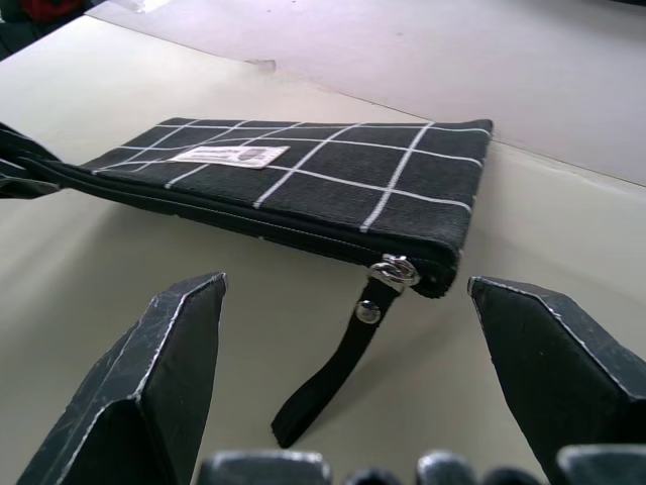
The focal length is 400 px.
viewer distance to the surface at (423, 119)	8.7 inches
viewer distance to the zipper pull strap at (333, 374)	5.3 inches
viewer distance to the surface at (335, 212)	5.0 inches
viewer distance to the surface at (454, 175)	5.9 inches
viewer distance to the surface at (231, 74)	11.9 inches
